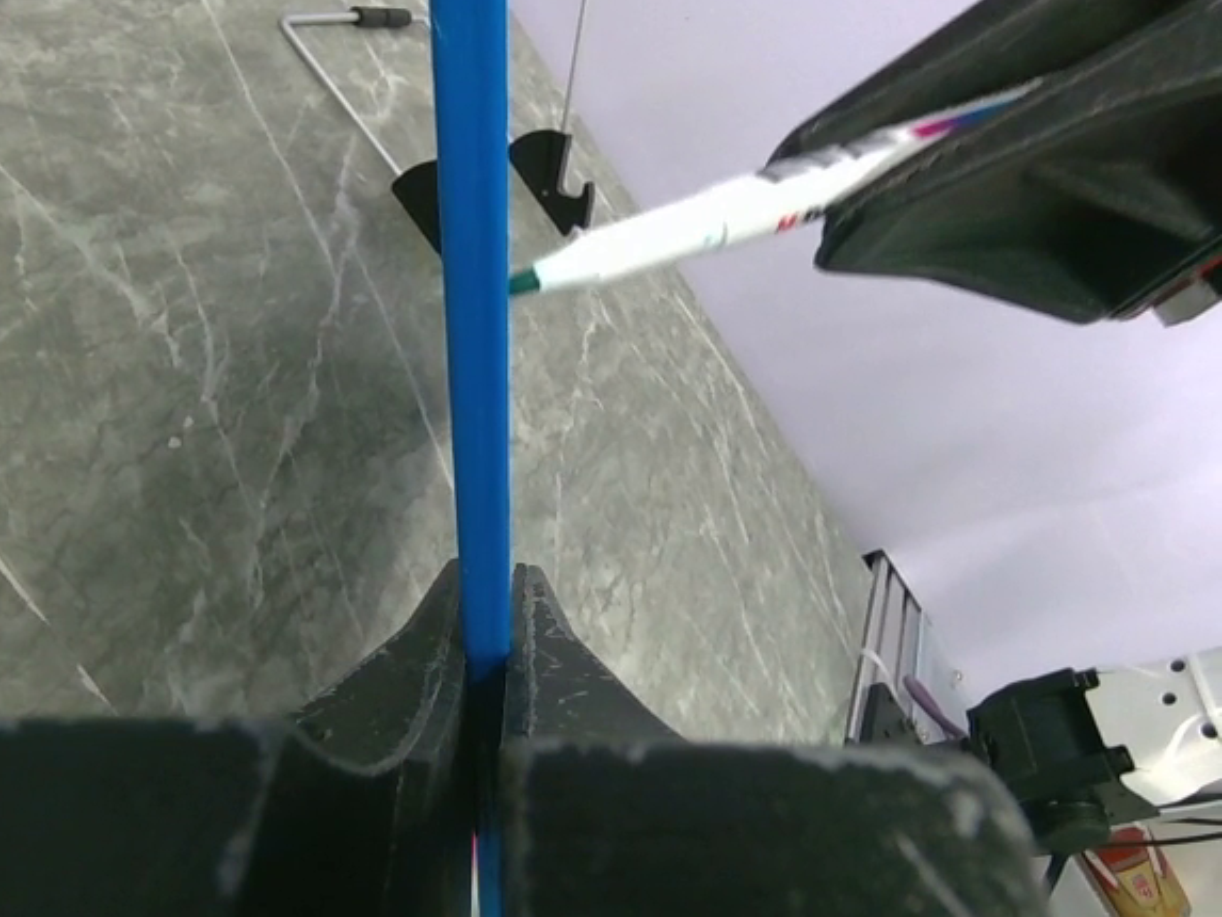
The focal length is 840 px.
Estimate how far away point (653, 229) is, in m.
0.12
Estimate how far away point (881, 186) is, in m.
0.13
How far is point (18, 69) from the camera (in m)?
0.29
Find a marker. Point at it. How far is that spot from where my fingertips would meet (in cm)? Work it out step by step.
Where the fingertips would meet: at (503, 582), depth ≈ 14.9 cm
Marker: at (792, 190), depth ≈ 12.5 cm
Forward = object depth - fingertip depth = 12.5 - 14.9 = -2.4 cm
Right of the fingertips ≈ 4.4 cm
Down from the fingertips ≈ -6.2 cm
Straight-line distance = sqrt(forward^2 + right^2 + down^2) = sqrt((-2.4)^2 + 4.4^2 + (-6.2)^2) = 8.0 cm
